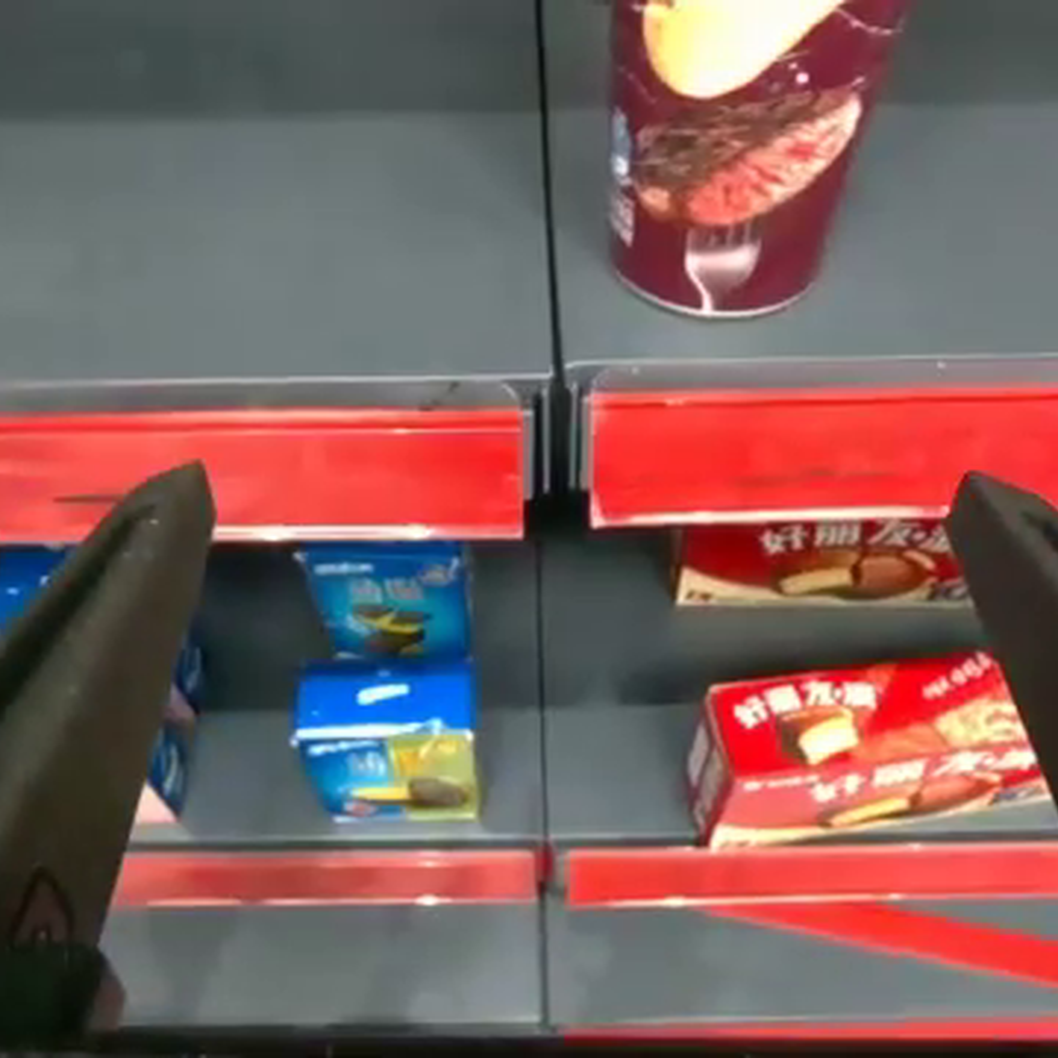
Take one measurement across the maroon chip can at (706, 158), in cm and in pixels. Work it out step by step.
Actual span ≈ 6.2 cm
Edge pixels: (612, 158), (850, 158)
Apparent span = 850 − 612 = 238 px
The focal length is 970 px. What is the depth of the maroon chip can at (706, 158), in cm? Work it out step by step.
Depth = focal length × actual span ÷ apparent span = 970 × 6.2 ÷ 238 = 25.3 cm
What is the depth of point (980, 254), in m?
0.30
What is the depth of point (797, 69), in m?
0.23
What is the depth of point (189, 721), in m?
0.58
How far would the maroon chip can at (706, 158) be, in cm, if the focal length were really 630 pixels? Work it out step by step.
Depth = focal length × actual span ÷ apparent span = 630 × 6.2 ÷ 238 = 16.4 cm
